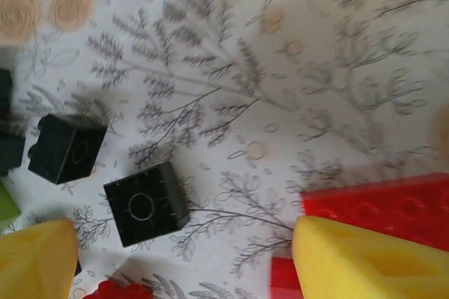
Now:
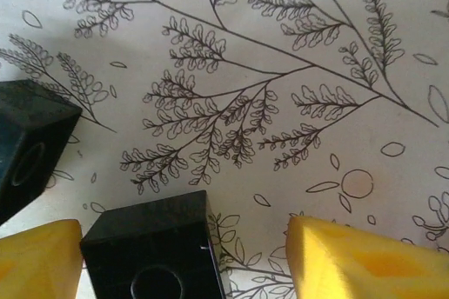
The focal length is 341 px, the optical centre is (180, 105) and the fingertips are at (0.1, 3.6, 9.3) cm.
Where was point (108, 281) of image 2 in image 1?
[117, 204]
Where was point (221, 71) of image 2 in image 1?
[174, 98]
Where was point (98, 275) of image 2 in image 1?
[113, 202]
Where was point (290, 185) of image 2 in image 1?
[218, 155]
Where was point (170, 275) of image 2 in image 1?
[146, 198]
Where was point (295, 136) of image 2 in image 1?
[217, 127]
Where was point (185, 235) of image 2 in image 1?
[152, 176]
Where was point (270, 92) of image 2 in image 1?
[200, 105]
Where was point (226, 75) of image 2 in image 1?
[176, 99]
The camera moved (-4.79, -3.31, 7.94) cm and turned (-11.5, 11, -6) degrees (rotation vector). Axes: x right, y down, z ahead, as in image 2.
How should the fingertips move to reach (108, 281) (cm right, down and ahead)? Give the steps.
Same point in image 1: (117, 204)
Lens distortion: small
Corrected for the turn = (117, 204) rotated by (11.5, -11, 6) degrees = (43, 126)
Disparity in y = 126 - 281 = -155 px
Pixels from centre = 126 - 105 = 21 px
Depth = (focal length · move down - pixels from centre · move ahead) / disparity = (341 · (-3.31) - 21 · 7.94) / (-155) = (-1128.71 - 166.74) / (-155) = -1295.45 / (-155) = 8.4 cm
Right of the camera = (x - centre x) · depth / focal length = (108 - 180) · 8.4 / 341 = -1.8 cm
Down from the camera = (y - centre y) · depth / focal length = (281 - 105) · 8.4 / 341 = 4.3 cm
Offset = (right, down, depth) - fingertips = (-1.8, 4.3, 8.4) - (0.1, 3.6, 9.3) = (-1.9, 0.7, -0.9) cm
Would closing now pinch that exact spot? yes
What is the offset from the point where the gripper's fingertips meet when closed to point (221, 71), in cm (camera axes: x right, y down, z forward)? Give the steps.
Same point in image 1: (174, 98)
Lens distortion: small
Corrected for the turn = (174, 98) rotated by (11.5, -11, 6) degrees = (111, 23)
Disparity in x = 111 - 221 = -110 px
Pixels from centre = 111 - 180 = -69 px
Depth = (focal length · move right - pixels from centre · move ahead) / disparity = (341 · (-4.79) - (-69) · 7.94) / (-110) = (-1633.39 - (-547.86)) / (-110) = -1085.53 / (-110) = 9.9 cm
Right of the camera = (x - centre x) · depth / focal length = (221 - 180) · 9.9 / 341 = 1.2 cm
Down from the camera = (y - centre y) · depth / focal length = (71 - 105) · 9.9 / 341 = -1.0 cm
Offset = (right, down, depth) - fingertips = (1.2, -1.0, 9.9) - (0.1, 3.6, 9.3) = (1.1, -4.6, 0.6) cm
Would closing now pinch that exact spot? no
